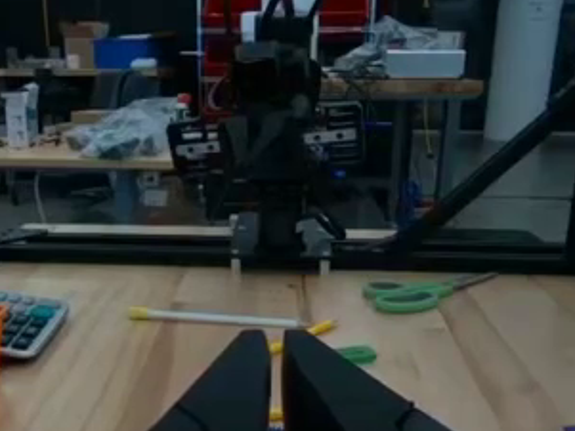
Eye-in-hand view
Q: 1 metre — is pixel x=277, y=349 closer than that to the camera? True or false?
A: true
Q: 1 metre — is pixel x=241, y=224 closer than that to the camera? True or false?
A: true
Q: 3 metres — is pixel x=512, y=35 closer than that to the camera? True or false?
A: false
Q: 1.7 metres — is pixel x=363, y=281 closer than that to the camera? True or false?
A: true
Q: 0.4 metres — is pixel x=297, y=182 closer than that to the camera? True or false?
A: false
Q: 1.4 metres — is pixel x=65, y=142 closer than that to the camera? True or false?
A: false
